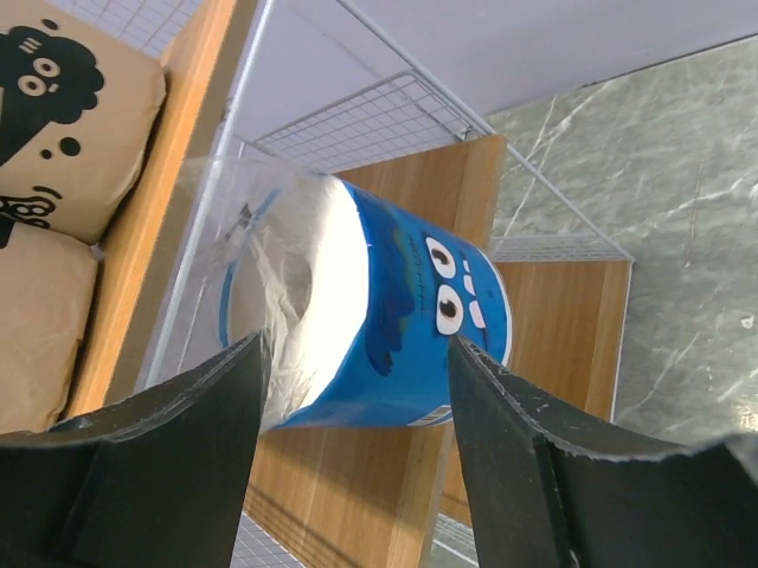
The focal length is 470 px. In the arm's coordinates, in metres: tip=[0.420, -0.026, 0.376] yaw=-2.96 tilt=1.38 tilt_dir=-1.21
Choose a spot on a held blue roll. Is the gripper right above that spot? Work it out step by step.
Held blue roll: at (379, 296)
Spot straight below the gripper: (658, 443)
Error right in the picture ~ -0.003 m
Error up in the picture ~ 0.022 m
Picture right, in the arm's axes = (cos(yaw), sin(yaw)) = (cos(-2.96), sin(-2.96)) = (-0.984, -0.181)
Picture up, in the arm's axes = (-sin(yaw), cos(yaw)) = (0.181, -0.984)
Move = error right * picture right + error up * picture up = -0.003 * (-0.984, -0.181) + 0.022 * (0.181, -0.984) = (0.007, -0.021) m
New position = tip + move = (0.420, -0.026) + (0.007, -0.021) = (0.427, -0.047) m
Distance to move = sqrt(0.007**2 + (-0.021)**2) = 0.022 m
Lined up (within 0.02 m)? 0.022 >= 0.02, so no
